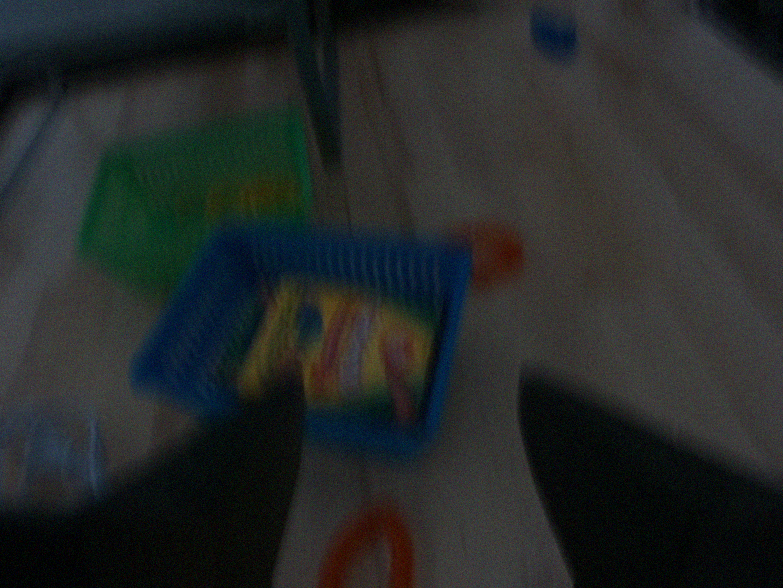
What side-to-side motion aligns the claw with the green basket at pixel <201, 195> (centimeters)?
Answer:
Left: 14.2 cm
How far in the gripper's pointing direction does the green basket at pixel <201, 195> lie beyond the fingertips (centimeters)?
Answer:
Roughly 32.2 cm
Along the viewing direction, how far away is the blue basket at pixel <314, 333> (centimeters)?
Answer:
Roughly 28.4 cm
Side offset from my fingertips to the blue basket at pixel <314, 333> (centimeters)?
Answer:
Left: 3.9 cm
